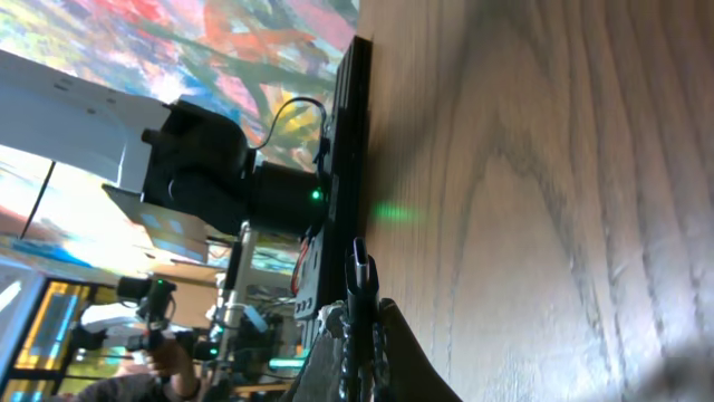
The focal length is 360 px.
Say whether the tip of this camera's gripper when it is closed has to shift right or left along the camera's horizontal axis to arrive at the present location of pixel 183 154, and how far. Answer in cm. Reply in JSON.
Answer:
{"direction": "left", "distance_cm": 12.9}

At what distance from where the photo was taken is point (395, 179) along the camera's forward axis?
25.8 centimetres

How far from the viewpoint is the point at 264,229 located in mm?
312

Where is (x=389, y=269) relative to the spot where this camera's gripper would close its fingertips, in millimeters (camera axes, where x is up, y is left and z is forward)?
(-10, -23, 140)

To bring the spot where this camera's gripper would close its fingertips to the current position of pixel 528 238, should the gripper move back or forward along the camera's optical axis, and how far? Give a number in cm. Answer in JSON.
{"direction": "forward", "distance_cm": 3.7}

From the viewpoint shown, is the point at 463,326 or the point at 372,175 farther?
the point at 372,175

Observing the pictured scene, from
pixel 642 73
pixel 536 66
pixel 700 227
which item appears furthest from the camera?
pixel 536 66

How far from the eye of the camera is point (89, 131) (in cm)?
24.5

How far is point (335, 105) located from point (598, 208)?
13.16 inches

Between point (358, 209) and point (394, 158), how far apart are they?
0.069 meters

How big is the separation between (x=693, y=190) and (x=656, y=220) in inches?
0.41

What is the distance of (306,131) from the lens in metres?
1.233

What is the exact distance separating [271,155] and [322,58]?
0.564 m

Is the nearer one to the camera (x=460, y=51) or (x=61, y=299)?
(x=460, y=51)

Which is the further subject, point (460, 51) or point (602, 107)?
point (460, 51)

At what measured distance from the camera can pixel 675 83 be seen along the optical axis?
3.75 inches

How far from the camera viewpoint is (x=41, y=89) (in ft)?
0.779

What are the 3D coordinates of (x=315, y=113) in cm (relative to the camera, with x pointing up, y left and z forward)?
(27.1, 12.2, 114.2)

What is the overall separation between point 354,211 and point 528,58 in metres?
0.194

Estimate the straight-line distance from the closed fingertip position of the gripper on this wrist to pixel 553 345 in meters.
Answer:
0.066

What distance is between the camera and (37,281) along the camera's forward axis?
3744mm

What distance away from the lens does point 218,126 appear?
29.5 centimetres

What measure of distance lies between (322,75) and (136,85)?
0.585m

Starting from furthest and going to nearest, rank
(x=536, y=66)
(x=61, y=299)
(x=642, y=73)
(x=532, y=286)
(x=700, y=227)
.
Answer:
(x=61, y=299) > (x=536, y=66) > (x=532, y=286) > (x=642, y=73) > (x=700, y=227)

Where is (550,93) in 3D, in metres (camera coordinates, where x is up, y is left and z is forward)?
(0.040, -0.074, 0.136)

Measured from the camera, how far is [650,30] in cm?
10.5

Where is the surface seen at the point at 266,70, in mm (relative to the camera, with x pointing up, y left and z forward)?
(352, 241, 989)
